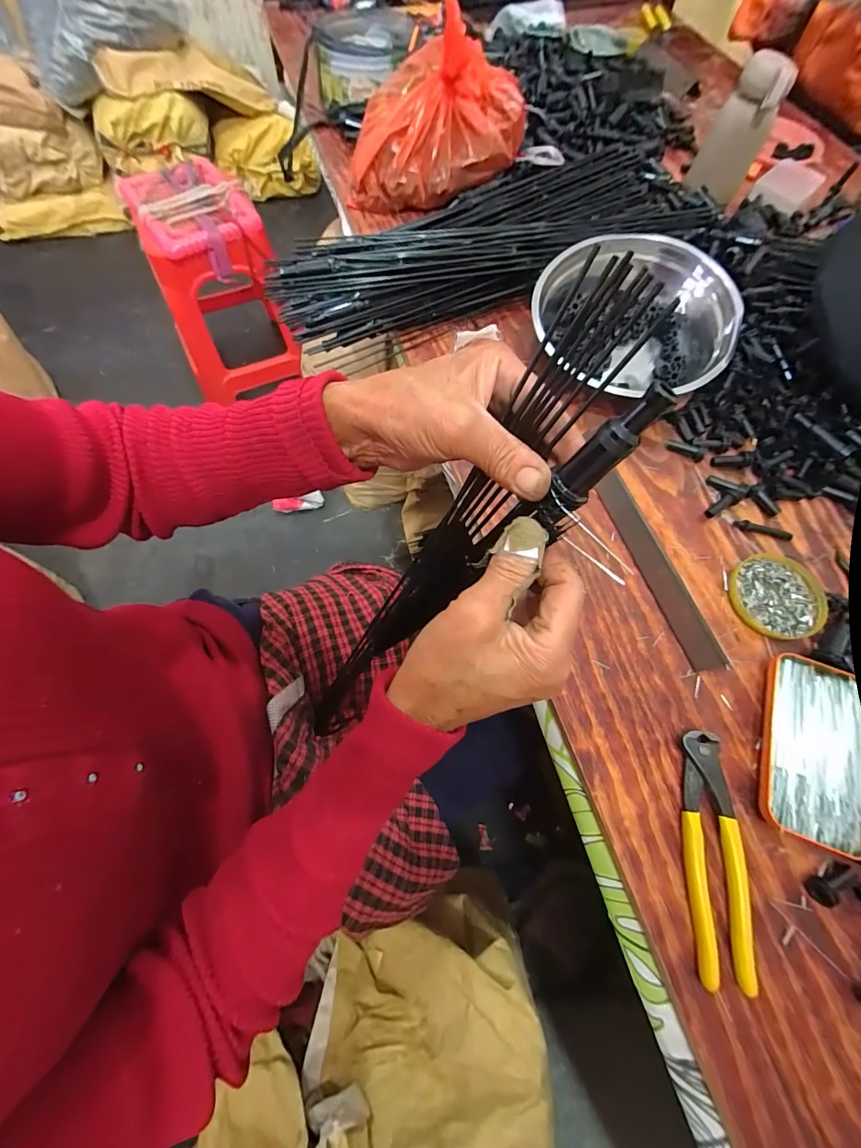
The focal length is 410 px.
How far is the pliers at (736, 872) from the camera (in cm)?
31.6
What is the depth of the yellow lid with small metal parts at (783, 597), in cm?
40.0
